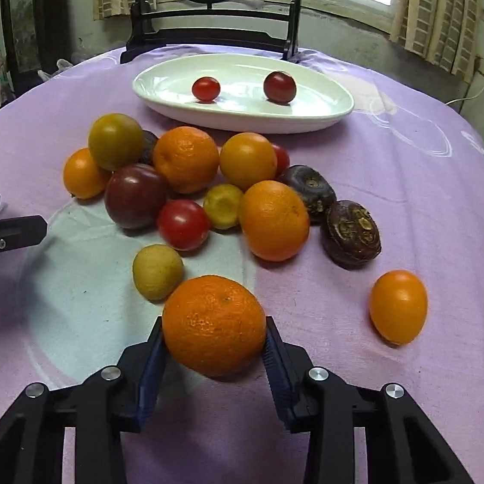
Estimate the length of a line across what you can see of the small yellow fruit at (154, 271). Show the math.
Physical size ≈ 2.7 cm
Edges: (137, 289), (175, 251)
Size in the image = √((175 − 137)² + (289 − 251)²) = 54 px
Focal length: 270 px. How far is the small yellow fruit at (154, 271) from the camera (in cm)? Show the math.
Distance from the camera = focal length × physical size / size in the image = 270 × 2.7 / 54 = 13.5 cm
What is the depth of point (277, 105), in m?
0.260
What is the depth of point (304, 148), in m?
0.220
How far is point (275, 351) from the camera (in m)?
0.094
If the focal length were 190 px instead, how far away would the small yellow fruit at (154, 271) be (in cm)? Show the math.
Distance from the camera = focal length × physical size / size in the image = 190 × 2.7 / 54 = 9.5 cm
